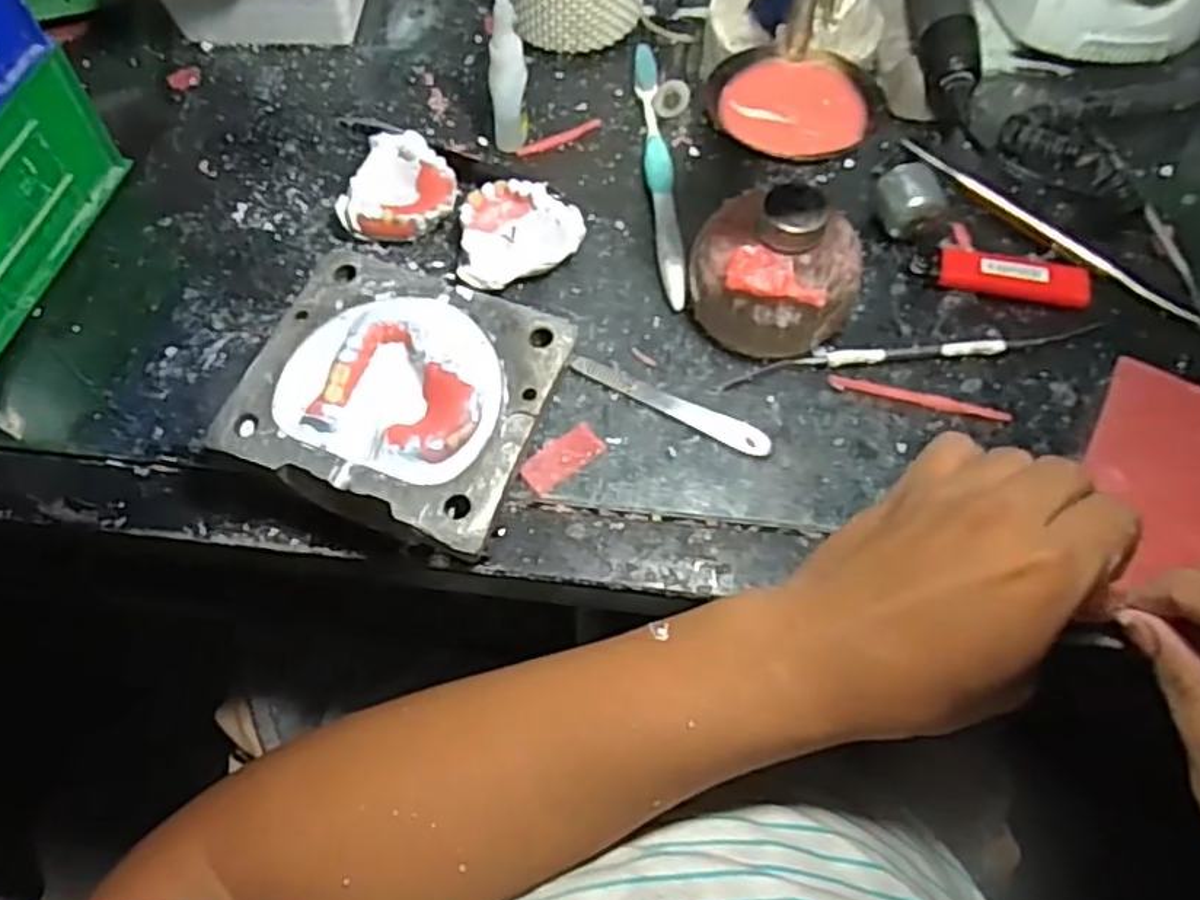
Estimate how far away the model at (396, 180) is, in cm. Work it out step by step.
Edges: (337, 199), (457, 199)
True size parallel to the image plane ~ 6.6 cm
Size in the image = 457 - 337 = 120 px
Focal length ~ 830 px
Depth = focal length * true size / size in the image = 830 * 6.6 / 120 = 45.6 cm
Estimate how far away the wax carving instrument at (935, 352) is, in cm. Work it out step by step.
Edges: (743, 374), (1092, 330)
True size parallel to the image plane ~ 16.9 cm
Size in the image = sqrt((1092 - 743)**2 + (374 - 330)**2) = 352 px
Depth = focal length * true size / size in the image = 830 * 16.9 / 352 = 39.8 cm
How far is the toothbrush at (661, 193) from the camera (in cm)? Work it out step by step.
Edges: (642, 42), (676, 311)
True size parallel to the image plane ~ 15.1 cm
Size in the image = sqrt((676 - 642)**2 + (311 - 42)**2) = 271 px
Depth = focal length * true size / size in the image = 830 * 15.1 / 271 = 46.2 cm
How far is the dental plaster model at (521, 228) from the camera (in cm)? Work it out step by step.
Edges: (461, 235), (585, 235)
True size parallel to the image plane ~ 6.6 cm
Size in the image = 585 - 461 = 124 px
Depth = focal length * true size / size in the image = 830 * 6.6 / 124 = 44.2 cm
